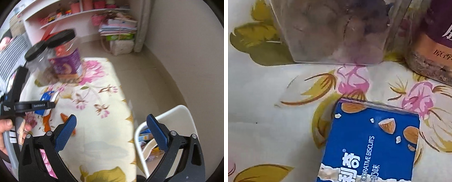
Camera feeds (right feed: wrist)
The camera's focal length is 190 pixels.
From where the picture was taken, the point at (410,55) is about 14.6 cm away.
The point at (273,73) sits 16.0 cm from the camera.
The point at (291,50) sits 14.9 cm from the camera.
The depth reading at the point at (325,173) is 10.1 cm.
